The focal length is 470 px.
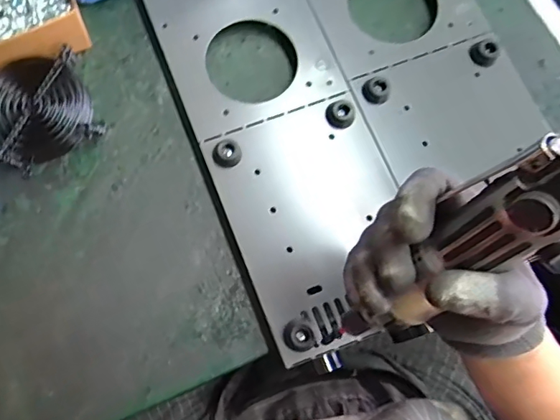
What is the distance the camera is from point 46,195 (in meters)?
0.400

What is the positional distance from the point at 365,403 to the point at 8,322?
1.119 ft

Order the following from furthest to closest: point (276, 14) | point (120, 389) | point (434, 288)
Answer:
point (276, 14)
point (120, 389)
point (434, 288)

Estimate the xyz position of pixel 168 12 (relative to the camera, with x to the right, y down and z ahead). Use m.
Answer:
(-0.110, -0.193, 0.443)

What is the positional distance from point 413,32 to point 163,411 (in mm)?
456

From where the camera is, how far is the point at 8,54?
1.255 ft

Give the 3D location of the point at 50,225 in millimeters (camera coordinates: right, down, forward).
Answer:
(-207, 13, 393)

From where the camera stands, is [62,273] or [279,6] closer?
[62,273]

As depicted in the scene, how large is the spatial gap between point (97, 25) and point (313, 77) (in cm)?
22.1

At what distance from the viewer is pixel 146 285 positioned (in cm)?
39.7

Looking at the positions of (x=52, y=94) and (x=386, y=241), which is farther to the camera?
(x=52, y=94)

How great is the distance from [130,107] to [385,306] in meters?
0.292

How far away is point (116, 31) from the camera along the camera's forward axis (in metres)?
0.444

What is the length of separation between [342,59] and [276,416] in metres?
0.342

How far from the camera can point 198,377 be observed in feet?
1.274

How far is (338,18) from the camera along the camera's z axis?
1.519 feet

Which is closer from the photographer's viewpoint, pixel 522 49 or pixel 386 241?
pixel 386 241

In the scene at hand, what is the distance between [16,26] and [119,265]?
0.795 ft

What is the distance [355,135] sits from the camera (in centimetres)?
44.1

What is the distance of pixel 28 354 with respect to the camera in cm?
36.8

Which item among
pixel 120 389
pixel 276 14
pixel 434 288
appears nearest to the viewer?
pixel 434 288

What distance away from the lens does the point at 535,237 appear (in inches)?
9.13

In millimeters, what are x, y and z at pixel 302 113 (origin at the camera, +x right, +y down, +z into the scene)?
(17, -89, 441)
